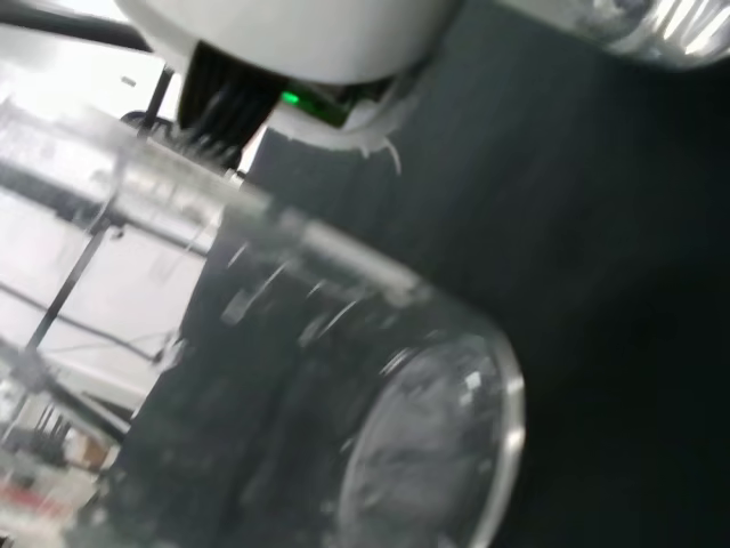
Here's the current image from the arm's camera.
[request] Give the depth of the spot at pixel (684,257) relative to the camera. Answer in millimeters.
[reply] ~99 mm
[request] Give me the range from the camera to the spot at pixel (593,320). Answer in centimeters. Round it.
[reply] ~11 cm
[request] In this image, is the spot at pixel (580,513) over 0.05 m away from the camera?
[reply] yes
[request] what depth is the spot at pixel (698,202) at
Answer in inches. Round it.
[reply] ~4 in
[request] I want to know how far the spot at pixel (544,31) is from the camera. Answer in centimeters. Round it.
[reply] ~17 cm
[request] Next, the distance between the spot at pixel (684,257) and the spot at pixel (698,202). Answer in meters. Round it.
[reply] ~0.01 m
